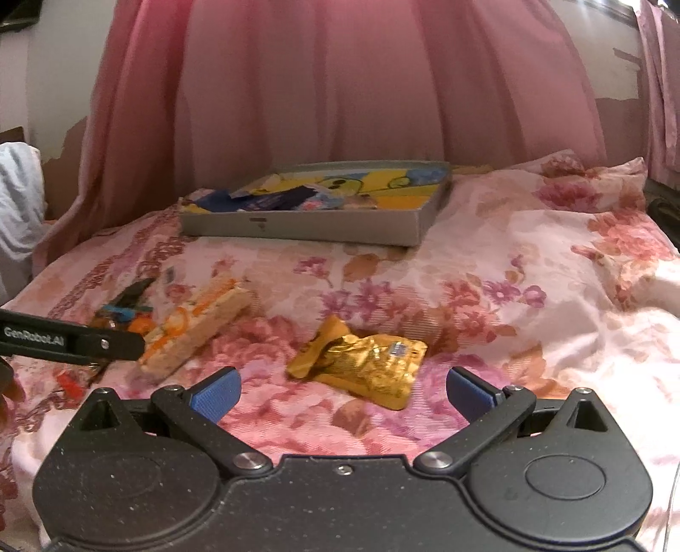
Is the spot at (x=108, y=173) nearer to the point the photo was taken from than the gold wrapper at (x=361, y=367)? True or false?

False.

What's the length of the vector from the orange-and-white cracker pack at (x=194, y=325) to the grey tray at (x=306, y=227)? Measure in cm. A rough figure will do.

15 cm.

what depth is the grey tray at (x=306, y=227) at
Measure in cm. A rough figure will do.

33 cm.

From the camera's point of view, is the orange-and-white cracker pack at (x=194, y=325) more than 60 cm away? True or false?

False.

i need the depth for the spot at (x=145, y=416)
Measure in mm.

74 mm.

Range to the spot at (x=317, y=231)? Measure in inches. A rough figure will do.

13 in.

